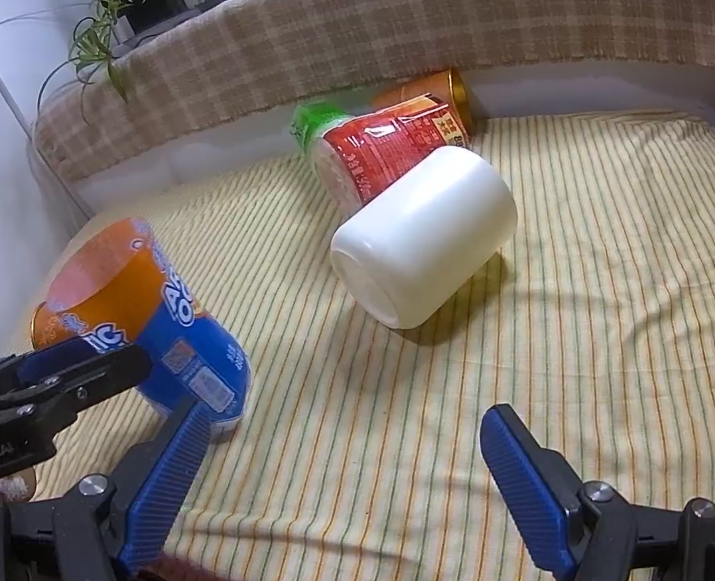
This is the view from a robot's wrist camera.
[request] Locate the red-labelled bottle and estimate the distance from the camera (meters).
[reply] (384, 141), 0.263 metres
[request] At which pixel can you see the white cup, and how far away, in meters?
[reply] (427, 245), 0.208 metres
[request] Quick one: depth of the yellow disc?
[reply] There isn't a yellow disc in this view.
